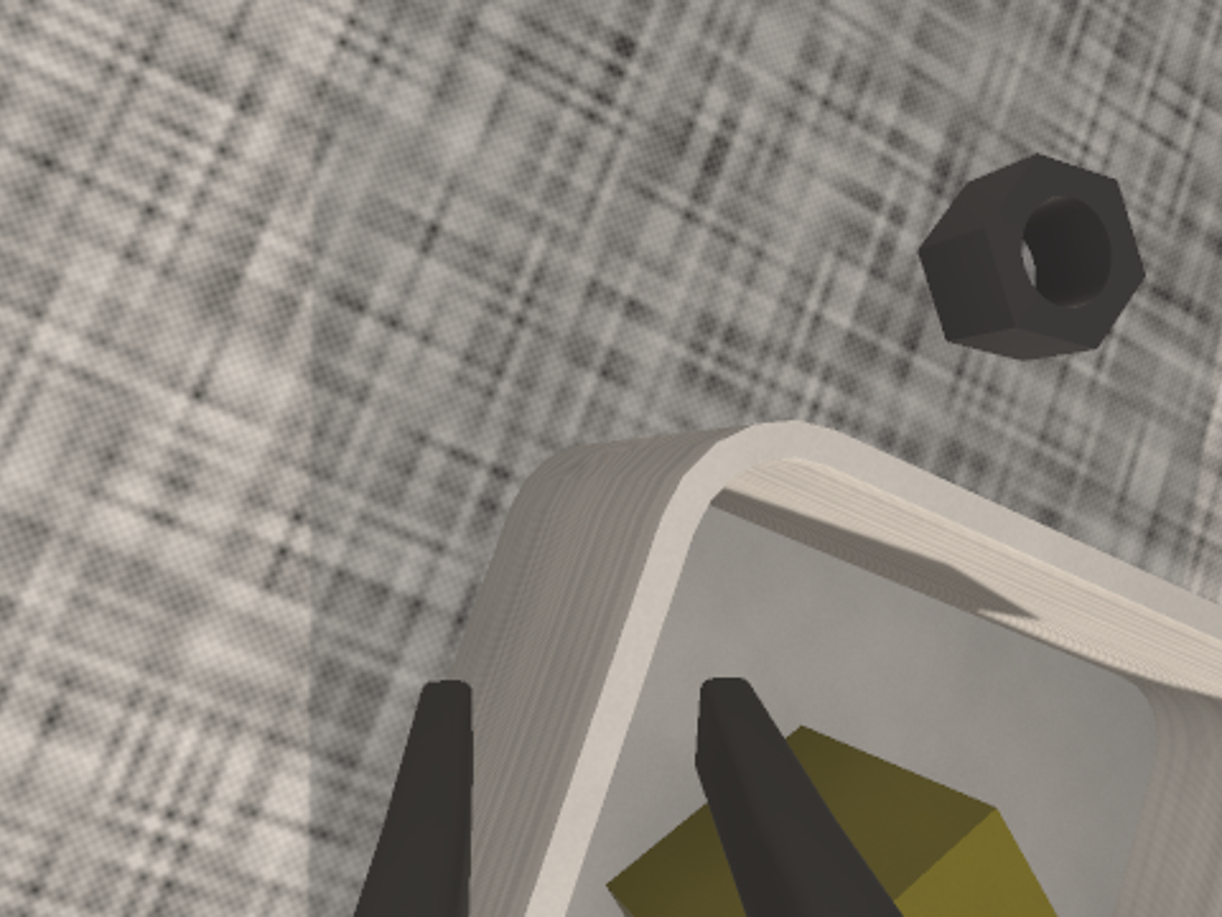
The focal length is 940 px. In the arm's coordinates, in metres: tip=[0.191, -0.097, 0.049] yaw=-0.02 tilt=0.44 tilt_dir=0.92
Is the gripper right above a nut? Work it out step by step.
Nut: pixel (1060, 248)
Going straight down, the gripper lands at: (432, 621)
Gap right in the image ≈ 0.148 m
Gap up in the image ≈ 0.080 m
Image right, in the arm's axes = (cos(yaw), sin(yaw)) = (cos(-0.02), sin(-0.02)) = (1.000, -0.020)
Image up, in the arm's axes = (-sin(yaw), cos(yaw)) = (0.020, 1.000)
Move = gap right × image right + gap up × image up = 0.148 × (1.000, -0.020) + 0.080 × (0.020, 1.000) = (0.150, 0.077) m
Goal = tip + move = (0.191, -0.097) + (0.150, 0.077) = (0.341, -0.020) m
Distance to move = √(0.150² + 0.077²) = 0.169 m
Lined up (within 0.02 m)? 0.169 ≥ 0.02, so no
